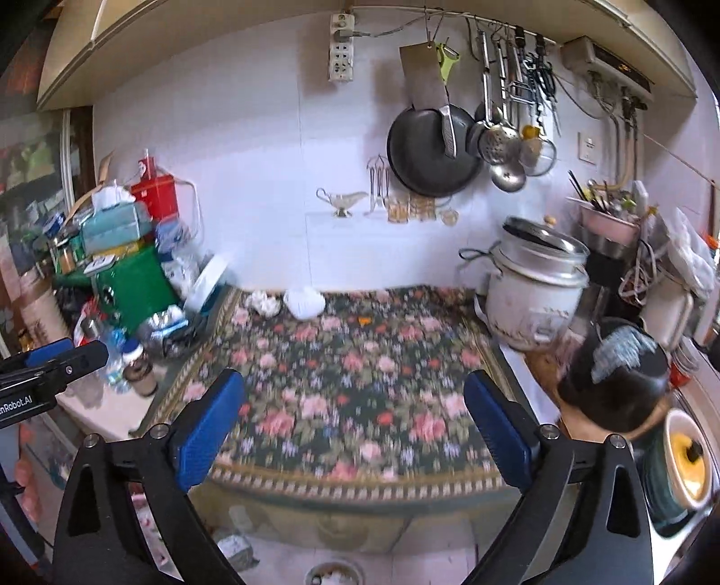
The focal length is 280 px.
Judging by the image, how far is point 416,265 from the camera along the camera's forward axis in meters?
0.703

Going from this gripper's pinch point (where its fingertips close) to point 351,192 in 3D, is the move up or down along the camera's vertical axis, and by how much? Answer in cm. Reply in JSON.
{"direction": "up", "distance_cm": 28.5}

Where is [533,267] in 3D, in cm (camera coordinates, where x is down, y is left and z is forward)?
(-5.6, -35.1, 45.3)

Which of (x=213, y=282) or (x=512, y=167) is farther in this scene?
(x=213, y=282)

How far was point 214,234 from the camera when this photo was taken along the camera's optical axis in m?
0.687

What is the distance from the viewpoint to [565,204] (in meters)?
0.568

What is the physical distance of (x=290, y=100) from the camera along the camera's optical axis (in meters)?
0.519

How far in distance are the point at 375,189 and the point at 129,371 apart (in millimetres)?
689

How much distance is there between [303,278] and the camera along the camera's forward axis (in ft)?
2.411

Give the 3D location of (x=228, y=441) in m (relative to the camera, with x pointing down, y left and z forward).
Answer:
(0.236, 0.202, 0.375)

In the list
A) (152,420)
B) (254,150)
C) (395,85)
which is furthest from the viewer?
(254,150)

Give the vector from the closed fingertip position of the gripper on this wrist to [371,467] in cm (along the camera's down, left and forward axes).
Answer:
(20.9, -2.7, 21.6)

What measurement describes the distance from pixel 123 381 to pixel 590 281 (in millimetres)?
1145

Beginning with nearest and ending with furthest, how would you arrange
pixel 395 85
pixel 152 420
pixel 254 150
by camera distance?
pixel 152 420
pixel 395 85
pixel 254 150

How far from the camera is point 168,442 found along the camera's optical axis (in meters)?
0.061

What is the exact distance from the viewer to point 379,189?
62.0 cm

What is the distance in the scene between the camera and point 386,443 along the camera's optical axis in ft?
1.251

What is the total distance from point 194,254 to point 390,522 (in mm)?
712

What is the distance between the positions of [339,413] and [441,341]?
0.946 ft

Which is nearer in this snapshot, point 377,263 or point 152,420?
point 152,420

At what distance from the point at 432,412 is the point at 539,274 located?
0.328 meters

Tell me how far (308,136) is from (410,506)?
2.417ft

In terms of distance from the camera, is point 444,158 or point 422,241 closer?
point 444,158

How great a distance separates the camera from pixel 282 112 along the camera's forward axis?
534 millimetres

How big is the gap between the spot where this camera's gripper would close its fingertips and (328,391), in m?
0.382

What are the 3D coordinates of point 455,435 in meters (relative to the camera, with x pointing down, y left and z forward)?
(0.221, -0.163, 0.381)

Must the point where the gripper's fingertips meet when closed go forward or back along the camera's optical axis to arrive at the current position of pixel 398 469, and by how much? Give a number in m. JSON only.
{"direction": "forward", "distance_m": 0.210}
